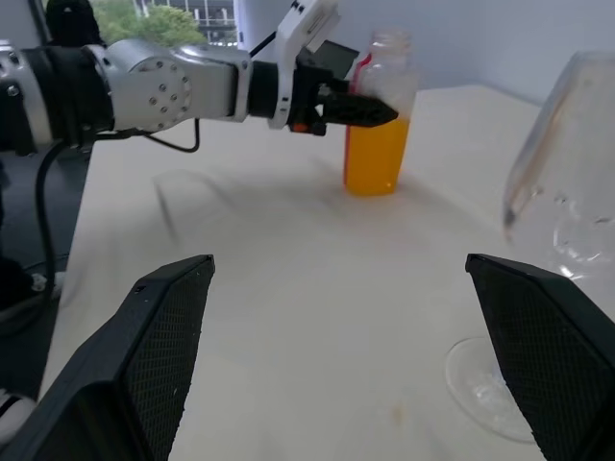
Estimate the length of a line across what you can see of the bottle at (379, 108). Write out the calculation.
Actual span ≈ 16.4 cm
Edges: (362, 195), (395, 29)
Span in the image = √((395 - 362)² + (195 - 29)²) = 169 px
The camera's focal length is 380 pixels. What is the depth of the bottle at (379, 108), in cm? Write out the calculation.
Depth = focal length × actual span / span in the image = 380 × 16.4 / 169 = 36.9 cm
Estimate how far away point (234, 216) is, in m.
0.377
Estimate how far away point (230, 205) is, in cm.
39.6
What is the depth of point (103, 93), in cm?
28.1
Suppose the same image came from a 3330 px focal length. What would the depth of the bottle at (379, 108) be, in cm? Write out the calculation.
Depth = focal length × actual span / span in the image = 3330 × 16.4 / 169 = 323.1 cm
